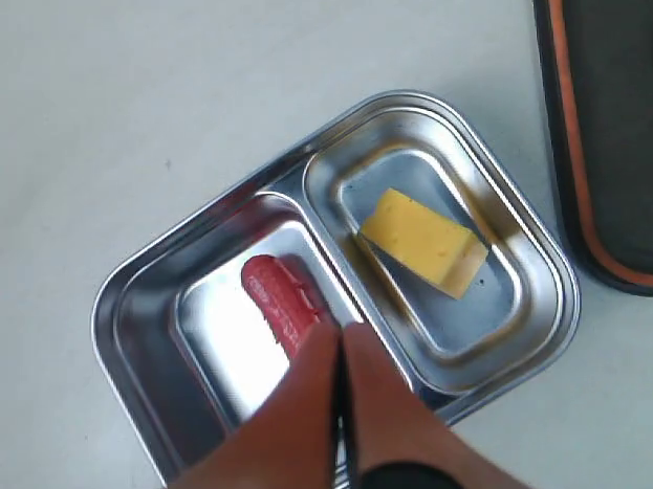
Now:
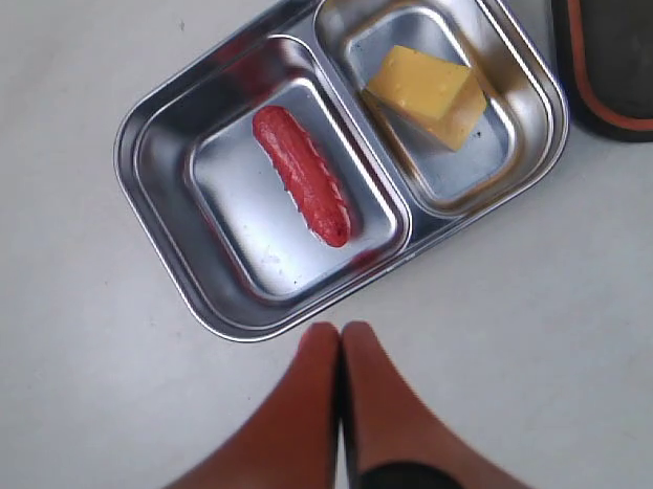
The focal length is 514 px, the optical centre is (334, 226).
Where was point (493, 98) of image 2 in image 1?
[493, 244]
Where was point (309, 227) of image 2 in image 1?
hidden
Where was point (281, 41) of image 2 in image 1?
[269, 196]
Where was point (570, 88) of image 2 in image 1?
[577, 241]
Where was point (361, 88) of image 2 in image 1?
[354, 231]
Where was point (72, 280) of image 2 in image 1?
[48, 434]
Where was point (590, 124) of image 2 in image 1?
[600, 276]
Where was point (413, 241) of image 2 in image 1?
hidden
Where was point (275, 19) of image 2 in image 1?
[265, 177]
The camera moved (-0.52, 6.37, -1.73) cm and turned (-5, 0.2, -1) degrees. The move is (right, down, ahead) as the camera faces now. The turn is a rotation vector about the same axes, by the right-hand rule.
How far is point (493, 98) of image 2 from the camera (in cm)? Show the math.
Match in image 1: (493, 244)
Lens distortion: small
Corrected for the turn = (493, 244) rotated by (5, -0.2, 1) degrees = (491, 202)
Parallax in y = 202 - 98 = 104 px
Pixels from centre = 202 - 226 = -24 px
Depth = (focal length · move down - pixels from centre · move ahead) / parallax = (514 · 6.37 - (-24) · (-1.73)) / 104 = (3274.18 - 41.52) / 104 = 3232.66 / 104 = 31.1 cm
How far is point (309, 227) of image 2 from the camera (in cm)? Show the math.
Match in image 1: hidden, so can't triangulate
Estimated depth ≈ 31.8 cm
